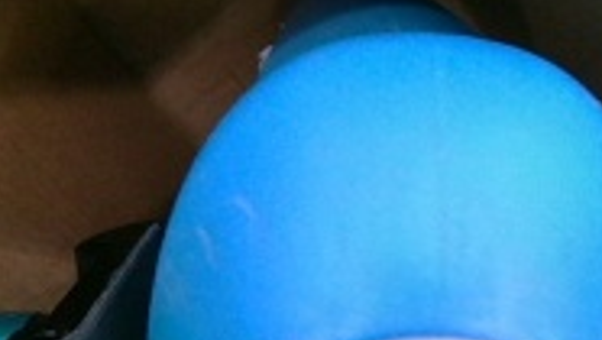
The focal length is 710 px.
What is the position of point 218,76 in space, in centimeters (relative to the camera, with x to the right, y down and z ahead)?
(-2.6, -2.9, 22.6)

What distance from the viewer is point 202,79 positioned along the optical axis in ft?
0.74

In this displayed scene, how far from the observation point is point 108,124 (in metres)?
0.19

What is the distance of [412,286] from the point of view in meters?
0.06

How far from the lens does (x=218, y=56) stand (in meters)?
0.23

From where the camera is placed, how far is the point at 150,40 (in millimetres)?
224

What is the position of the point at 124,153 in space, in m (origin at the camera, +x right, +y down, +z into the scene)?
(-0.046, -0.004, 0.185)

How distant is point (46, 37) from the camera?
193 mm

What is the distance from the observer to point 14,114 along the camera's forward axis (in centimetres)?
15.0

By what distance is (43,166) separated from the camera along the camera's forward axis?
0.15 meters

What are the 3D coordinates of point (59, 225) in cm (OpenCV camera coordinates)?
(-4.6, 1.1, 13.5)

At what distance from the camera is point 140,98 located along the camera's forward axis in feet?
0.72
